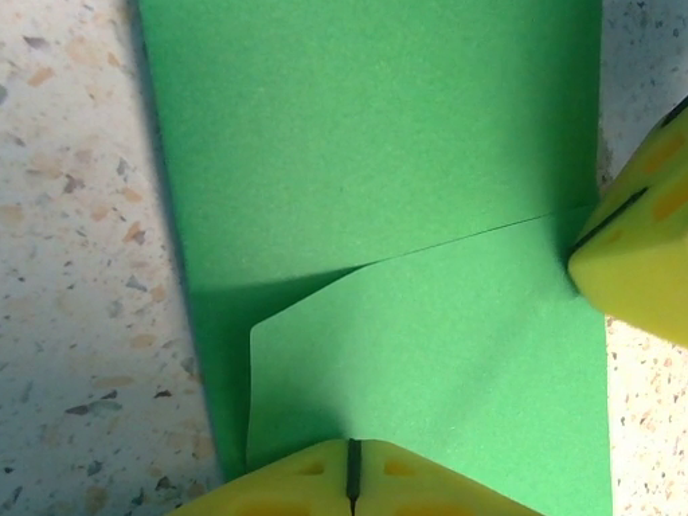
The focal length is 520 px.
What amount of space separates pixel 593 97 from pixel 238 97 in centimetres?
8.5

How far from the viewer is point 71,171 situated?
0.231 ft

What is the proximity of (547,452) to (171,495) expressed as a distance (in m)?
0.087

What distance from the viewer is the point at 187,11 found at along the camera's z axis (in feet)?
0.247

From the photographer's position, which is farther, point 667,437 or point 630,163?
point 667,437

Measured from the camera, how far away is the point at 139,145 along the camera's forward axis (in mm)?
74

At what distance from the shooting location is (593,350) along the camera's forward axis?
126 mm

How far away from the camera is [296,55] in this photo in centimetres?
8.4

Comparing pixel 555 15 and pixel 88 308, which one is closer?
pixel 88 308

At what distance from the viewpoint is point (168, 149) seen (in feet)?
0.247

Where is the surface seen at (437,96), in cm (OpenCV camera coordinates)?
(1.7, -3.0, 9.8)

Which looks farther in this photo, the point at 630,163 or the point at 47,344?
the point at 630,163

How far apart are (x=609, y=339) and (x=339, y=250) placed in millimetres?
82

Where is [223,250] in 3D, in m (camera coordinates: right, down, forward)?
(-0.018, -0.001, 0.080)

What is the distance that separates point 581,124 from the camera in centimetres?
11.9

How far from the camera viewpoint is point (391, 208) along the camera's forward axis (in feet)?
0.310

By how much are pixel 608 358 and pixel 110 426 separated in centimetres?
11.5
